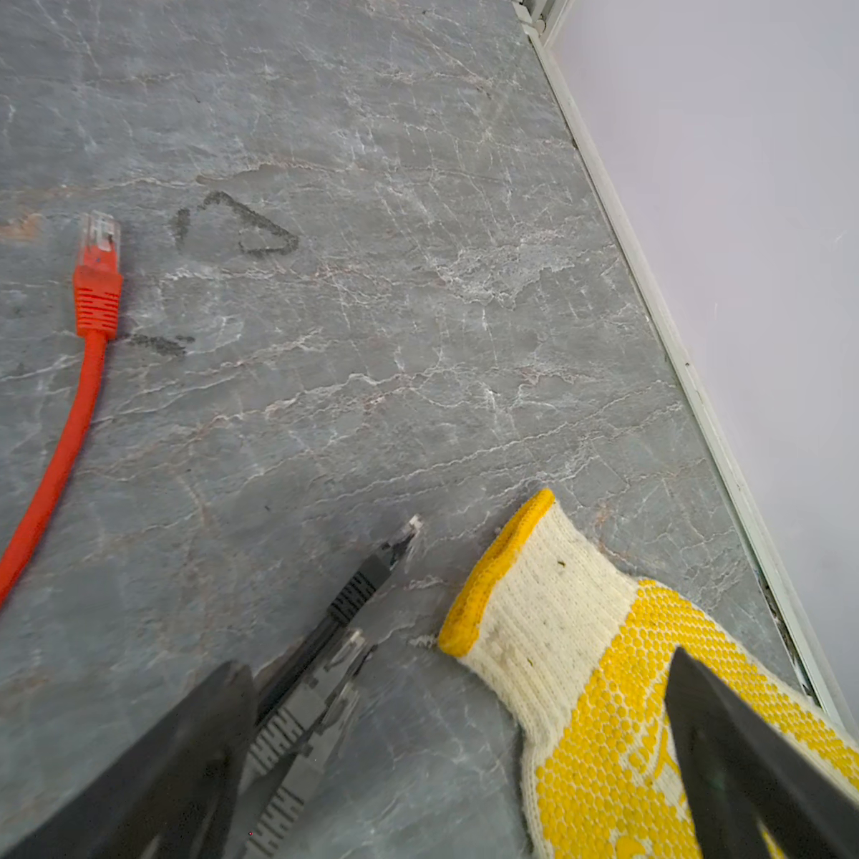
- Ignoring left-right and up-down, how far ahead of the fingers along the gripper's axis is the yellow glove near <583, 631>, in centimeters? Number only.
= 7.1
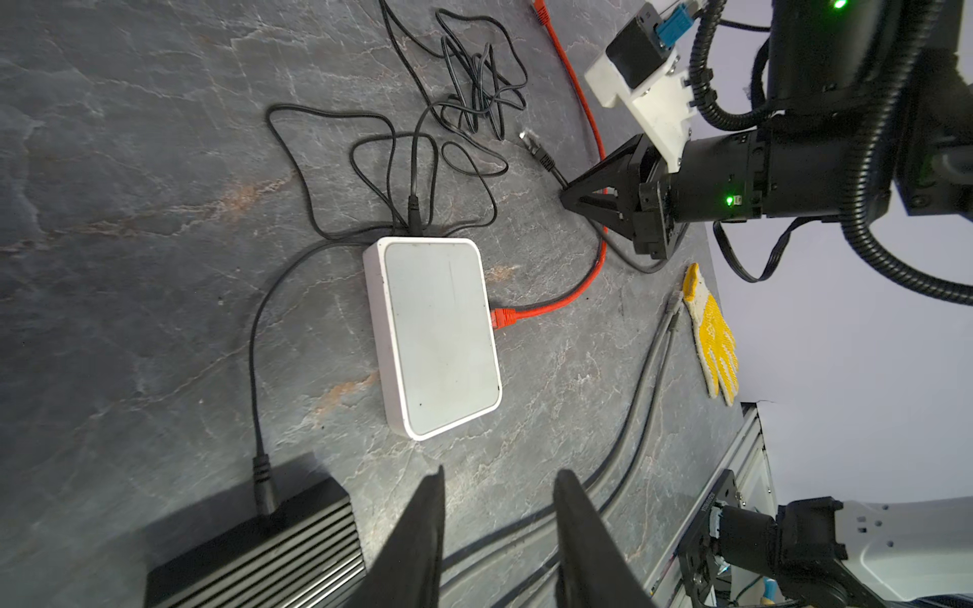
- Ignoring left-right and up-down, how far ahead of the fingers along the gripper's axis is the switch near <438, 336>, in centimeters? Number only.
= 10.6
